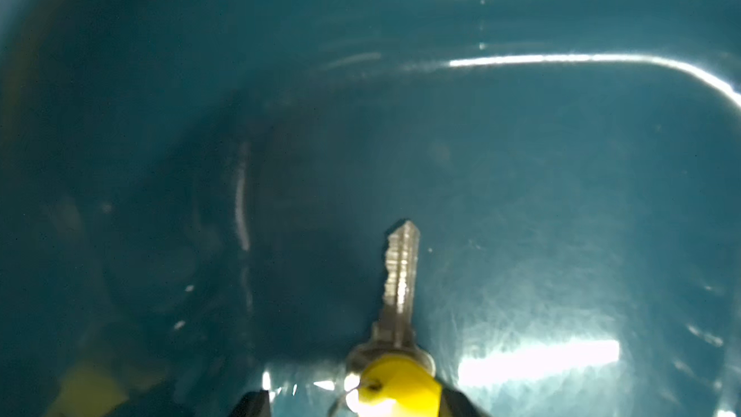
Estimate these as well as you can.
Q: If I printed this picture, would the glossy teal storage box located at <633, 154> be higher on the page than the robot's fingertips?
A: Yes.
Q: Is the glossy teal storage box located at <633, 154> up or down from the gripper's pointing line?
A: You'd move up.
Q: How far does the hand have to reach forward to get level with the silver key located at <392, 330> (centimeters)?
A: Still 1.3 centimeters.
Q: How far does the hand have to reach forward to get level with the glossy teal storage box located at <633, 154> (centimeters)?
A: Still 2.4 centimeters.
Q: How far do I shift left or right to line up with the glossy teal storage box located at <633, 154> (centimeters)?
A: Should be 7.0 centimeters right.
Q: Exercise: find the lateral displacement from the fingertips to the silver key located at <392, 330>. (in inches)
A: Something like 0.5 inches right.
